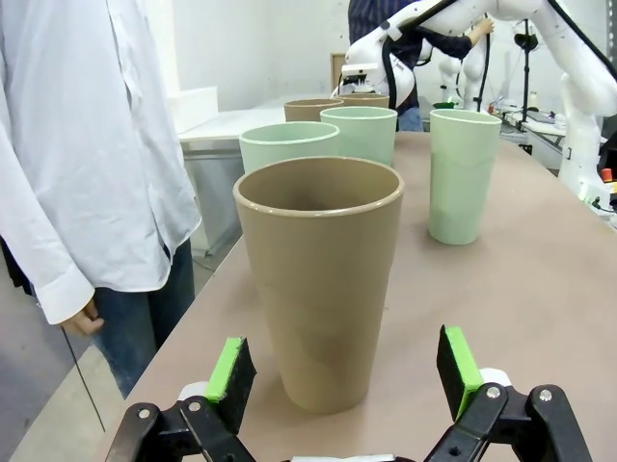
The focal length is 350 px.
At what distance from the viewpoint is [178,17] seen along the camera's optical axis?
1647 mm

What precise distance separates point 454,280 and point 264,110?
1449 millimetres

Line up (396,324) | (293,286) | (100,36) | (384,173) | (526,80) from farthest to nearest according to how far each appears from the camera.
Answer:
(526,80) > (100,36) > (396,324) > (384,173) > (293,286)

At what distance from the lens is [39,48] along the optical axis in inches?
13.05

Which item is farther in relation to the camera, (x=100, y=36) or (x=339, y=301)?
(x=100, y=36)

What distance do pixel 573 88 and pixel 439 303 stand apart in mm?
824

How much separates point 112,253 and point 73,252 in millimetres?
65

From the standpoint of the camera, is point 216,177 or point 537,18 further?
point 216,177

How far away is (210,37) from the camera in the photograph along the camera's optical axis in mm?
2051

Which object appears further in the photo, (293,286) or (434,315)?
(434,315)

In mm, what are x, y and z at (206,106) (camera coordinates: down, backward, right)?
(-578, -1427, -454)

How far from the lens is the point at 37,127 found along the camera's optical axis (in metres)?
0.371

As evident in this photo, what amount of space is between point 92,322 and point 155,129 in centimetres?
34.6

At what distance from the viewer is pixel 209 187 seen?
2.159 meters

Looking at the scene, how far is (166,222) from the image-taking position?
0.602 meters

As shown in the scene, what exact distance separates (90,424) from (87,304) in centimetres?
100.3

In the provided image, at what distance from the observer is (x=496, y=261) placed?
14.93 inches

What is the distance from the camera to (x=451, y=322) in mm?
299

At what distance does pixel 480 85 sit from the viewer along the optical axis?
5.621 feet

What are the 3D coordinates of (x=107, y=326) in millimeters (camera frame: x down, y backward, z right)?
(166, -557, -373)

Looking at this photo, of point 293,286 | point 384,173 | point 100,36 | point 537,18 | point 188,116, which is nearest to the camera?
point 293,286

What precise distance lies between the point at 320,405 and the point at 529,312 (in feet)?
0.759

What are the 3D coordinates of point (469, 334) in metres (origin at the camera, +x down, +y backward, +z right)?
(0.087, -0.283, 0.144)
